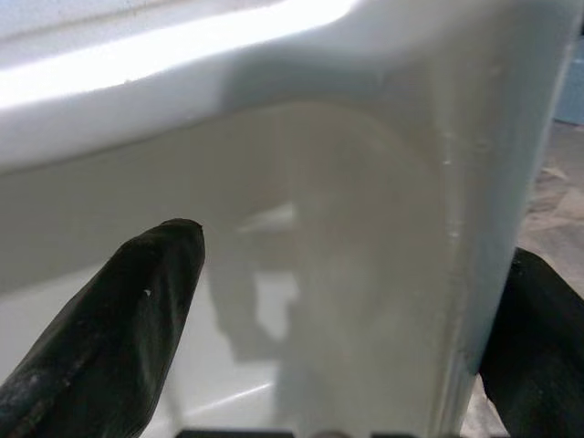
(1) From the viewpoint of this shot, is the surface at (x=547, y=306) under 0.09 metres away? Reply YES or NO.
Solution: YES
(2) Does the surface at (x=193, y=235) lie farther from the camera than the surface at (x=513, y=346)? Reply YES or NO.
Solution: YES
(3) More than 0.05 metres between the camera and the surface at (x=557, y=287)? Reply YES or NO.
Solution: YES
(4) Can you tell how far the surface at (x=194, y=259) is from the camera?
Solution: 0.091 metres
